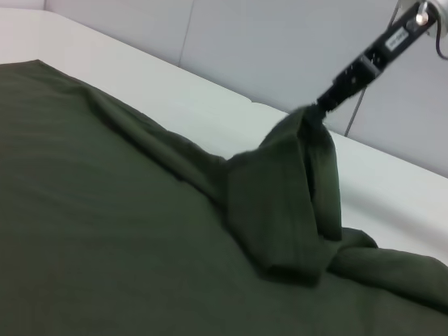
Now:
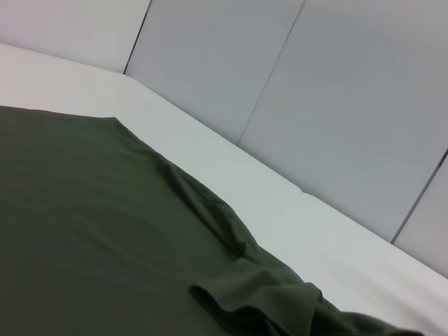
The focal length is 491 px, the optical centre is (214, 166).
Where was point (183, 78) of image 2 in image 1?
[109, 3]
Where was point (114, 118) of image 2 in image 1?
[38, 60]
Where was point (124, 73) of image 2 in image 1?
[45, 8]
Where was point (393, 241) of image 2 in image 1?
[346, 134]
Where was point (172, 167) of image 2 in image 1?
[107, 102]
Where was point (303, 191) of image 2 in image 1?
[253, 101]
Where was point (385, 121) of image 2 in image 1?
[322, 13]
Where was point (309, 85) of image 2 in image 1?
out of view
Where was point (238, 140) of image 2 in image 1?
[179, 60]
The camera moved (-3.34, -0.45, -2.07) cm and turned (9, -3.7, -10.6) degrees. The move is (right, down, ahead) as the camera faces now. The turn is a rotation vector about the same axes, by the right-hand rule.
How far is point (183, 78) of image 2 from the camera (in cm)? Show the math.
In image 1: (109, 3)
Lens distortion: small
With the camera's turn undone = (109, 3) rotated by (-9, 3.7, 10.6) degrees = (168, 73)
Parallax in x = 168 − 183 = -15 px
Pixels from centre = 168 − 214 = -46 px
Depth = (focal length × move right − pixels from centre × move ahead) / parallax = (491 × (-3.34) − (-46) × (-2.07)) / (-15) = (-1639.94 − 95.22) / (-15) = -1735.16 / (-15) = 115.7 cm
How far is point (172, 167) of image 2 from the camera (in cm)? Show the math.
In image 1: (107, 102)
Lens distortion: small
With the camera's turn undone = (107, 102) rotated by (-9, 3.7, 10.6) degrees = (147, 164)
Parallax in x = 147 − 172 = -25 px
Pixels from centre = 147 − 214 = -67 px
Depth = (focal length × move right − pixels from centre × move ahead) / parallax = (491 × (-3.34) − (-67) × (-2.07)) / (-25) = (-1639.94 − 138.69) / (-25) = -1778.63 / (-25) = 71.1 cm
